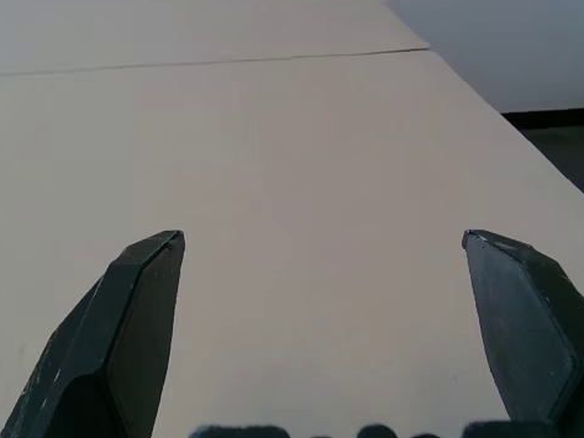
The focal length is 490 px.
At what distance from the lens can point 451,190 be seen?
1.009 feet

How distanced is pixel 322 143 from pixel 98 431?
0.931 ft

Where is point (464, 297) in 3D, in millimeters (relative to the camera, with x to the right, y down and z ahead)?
(85, 39, 240)

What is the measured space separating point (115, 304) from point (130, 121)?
295 mm

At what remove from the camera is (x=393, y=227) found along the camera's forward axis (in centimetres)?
27.9

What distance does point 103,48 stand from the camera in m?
0.45

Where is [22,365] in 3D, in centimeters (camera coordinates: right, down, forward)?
(-11.4, 6.2, 20.1)

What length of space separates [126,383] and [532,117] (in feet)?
6.79

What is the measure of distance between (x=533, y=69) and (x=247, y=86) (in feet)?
5.23

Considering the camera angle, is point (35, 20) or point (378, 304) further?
point (35, 20)

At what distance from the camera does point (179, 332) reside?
0.717ft

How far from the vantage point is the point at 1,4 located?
20.92 inches

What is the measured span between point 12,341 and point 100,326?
16.0 cm

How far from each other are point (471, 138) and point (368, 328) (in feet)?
0.65

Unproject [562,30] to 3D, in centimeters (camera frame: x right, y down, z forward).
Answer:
(89.3, -62.5, 159.8)

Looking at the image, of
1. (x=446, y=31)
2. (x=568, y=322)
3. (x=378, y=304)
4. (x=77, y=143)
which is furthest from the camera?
(x=446, y=31)

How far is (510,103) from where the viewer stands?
1.75 meters

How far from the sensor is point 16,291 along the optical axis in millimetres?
231

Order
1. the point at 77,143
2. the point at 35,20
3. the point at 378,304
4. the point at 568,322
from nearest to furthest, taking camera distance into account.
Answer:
the point at 568,322 → the point at 378,304 → the point at 77,143 → the point at 35,20

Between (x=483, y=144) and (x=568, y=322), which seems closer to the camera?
(x=568, y=322)

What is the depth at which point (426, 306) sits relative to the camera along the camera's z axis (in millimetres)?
236

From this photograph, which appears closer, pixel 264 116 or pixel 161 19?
pixel 264 116

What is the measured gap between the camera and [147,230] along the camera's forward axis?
0.27 meters
